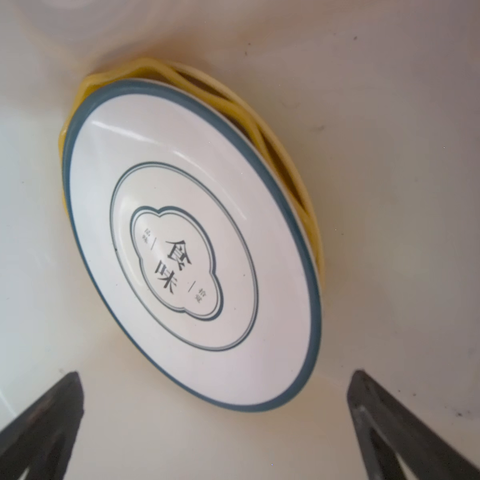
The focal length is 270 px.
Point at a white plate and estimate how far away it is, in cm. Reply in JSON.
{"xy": [193, 245], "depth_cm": 14.8}
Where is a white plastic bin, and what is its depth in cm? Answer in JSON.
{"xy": [428, 105], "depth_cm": 10.2}
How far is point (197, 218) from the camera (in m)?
0.139
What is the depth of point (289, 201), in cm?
9.8
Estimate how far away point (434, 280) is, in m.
0.125
